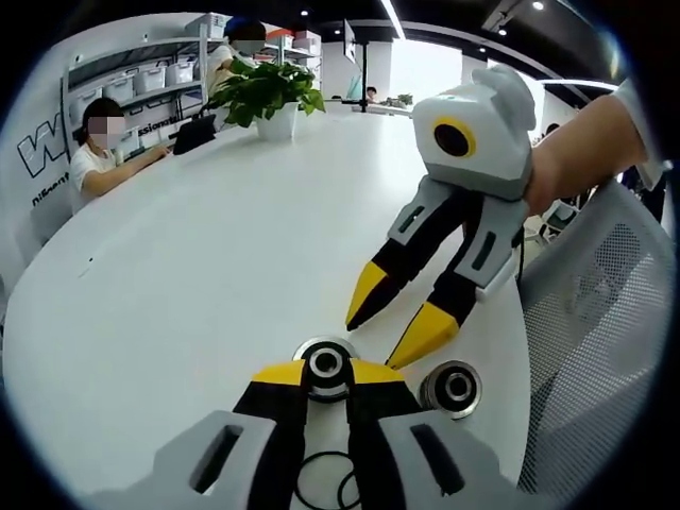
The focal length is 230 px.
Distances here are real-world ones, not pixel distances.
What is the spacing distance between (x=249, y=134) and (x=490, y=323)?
0.99 metres

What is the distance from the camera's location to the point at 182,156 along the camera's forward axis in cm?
62.8

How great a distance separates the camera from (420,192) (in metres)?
0.16

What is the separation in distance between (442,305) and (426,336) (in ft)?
0.06

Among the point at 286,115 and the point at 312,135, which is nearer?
the point at 286,115

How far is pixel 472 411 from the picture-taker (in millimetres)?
96

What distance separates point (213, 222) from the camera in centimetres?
27.2

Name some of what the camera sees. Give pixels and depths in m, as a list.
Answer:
- wheel (324, 362): 0.125 m

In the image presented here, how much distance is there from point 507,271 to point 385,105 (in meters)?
4.17

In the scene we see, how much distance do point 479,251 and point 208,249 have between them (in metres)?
0.26

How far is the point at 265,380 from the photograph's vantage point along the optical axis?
0.08 m

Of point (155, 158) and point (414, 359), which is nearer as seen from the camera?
point (414, 359)

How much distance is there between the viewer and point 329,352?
12.6 cm

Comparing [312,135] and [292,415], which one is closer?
[292,415]

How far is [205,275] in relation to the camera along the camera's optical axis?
0.20 meters

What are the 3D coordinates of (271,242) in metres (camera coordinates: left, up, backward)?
(0.072, 0.018, -0.240)

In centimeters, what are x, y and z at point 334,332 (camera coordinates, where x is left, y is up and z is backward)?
(0.2, -5.5, -16.2)

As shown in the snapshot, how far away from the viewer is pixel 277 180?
1.229ft
